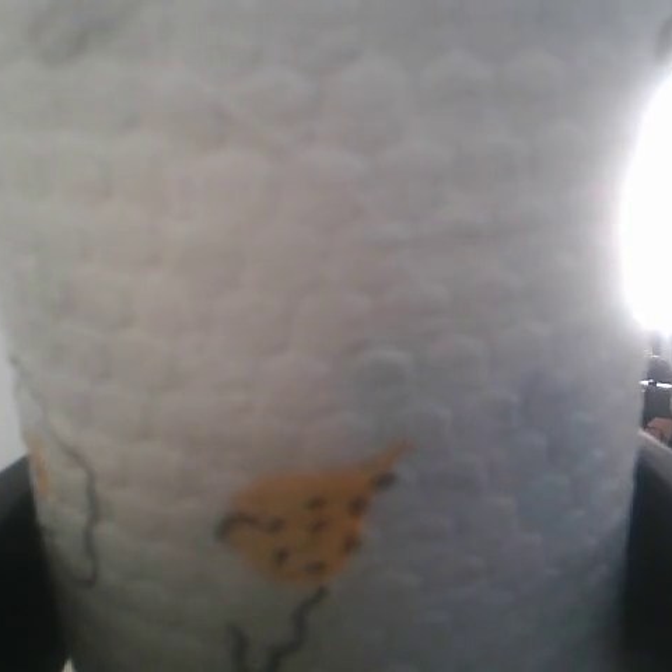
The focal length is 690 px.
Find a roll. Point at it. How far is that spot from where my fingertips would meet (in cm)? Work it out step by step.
Where the fingertips would meet: at (348, 488), depth: about 12.0 cm
Roll: at (314, 280), depth: about 5.8 cm
Forward = object depth - fingertip depth = 5.8 - 12.0 = -6.2 cm
Right of the fingertips: about -0.4 cm
Down from the fingertips: about -3.4 cm
Distance = sqrt(forward^2 + right^2 + down^2) = sqrt((-6.2)^2 + (-0.4)^2 + (-3.4)^2) = 7.1 cm
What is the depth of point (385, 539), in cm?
6.5
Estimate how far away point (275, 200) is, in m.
0.06
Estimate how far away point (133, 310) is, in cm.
6.1
